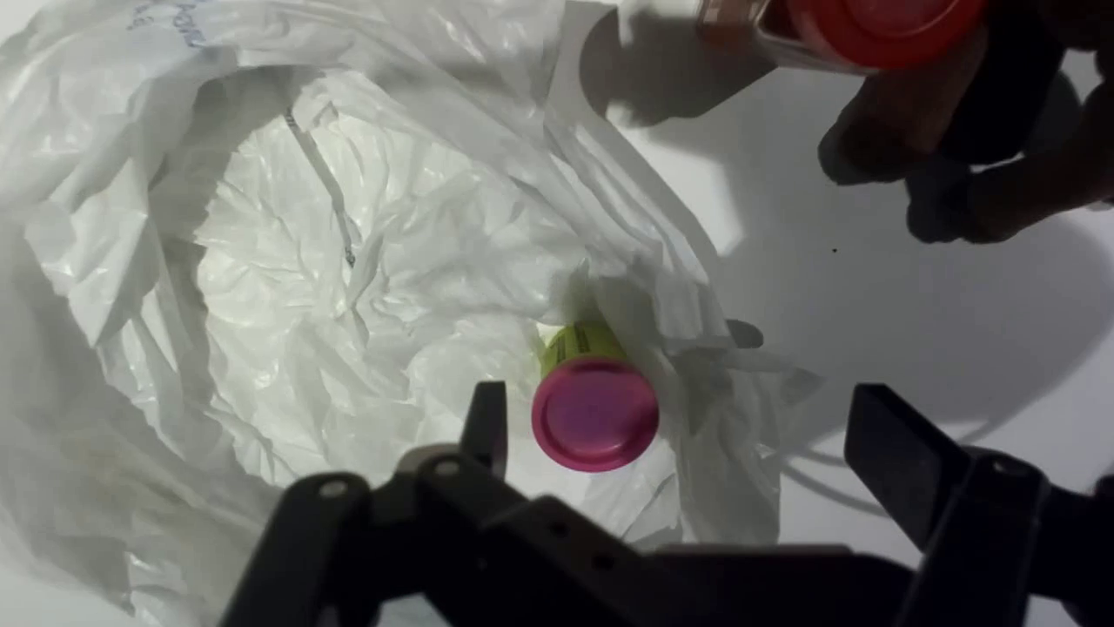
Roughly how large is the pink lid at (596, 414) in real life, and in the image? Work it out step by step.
Real size ≈ 4.9 cm
Endpoints: (533, 414), (658, 414)
Size in the image = 658 − 533 = 125 px
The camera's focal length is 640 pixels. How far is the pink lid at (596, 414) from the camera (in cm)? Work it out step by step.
Depth = focal length × real size ÷ size in the image = 640 × 4.9 ÷ 125 = 25.1 cm
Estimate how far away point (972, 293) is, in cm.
29.5
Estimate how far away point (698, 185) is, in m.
0.27
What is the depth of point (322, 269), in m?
0.27
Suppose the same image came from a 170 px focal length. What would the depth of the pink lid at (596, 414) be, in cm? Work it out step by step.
Depth = focal length × real size ÷ size in the image = 170 × 4.9 ÷ 125 = 6.7 cm
